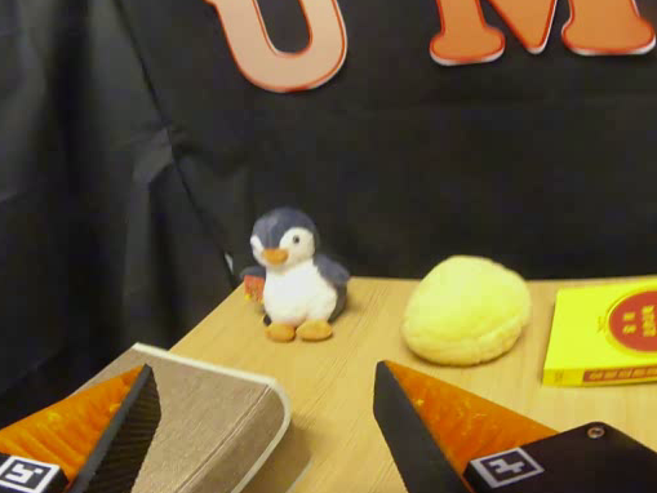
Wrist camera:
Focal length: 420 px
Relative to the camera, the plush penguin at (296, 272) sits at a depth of 62.7 centimeters.
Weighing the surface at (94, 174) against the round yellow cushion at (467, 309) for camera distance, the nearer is the round yellow cushion at (467, 309).
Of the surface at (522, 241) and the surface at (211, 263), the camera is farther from the surface at (211, 263).
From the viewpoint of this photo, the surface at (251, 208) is 98.8 centimeters away.
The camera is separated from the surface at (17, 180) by 66.8 centimeters.
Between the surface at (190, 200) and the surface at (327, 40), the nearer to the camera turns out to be the surface at (327, 40).
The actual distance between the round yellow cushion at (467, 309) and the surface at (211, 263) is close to 74.3 centimeters.
